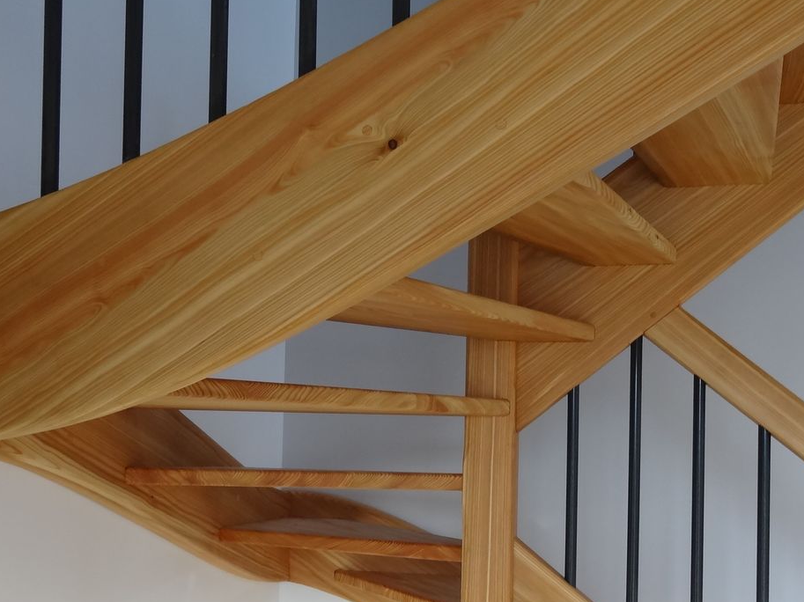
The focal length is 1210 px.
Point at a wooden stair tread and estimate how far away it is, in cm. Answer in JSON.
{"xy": [318, 400], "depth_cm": 234.2}
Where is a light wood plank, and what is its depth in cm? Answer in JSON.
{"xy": [489, 506], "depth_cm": 284.3}
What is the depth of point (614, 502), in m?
4.14
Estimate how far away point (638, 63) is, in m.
1.81
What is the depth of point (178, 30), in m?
3.75
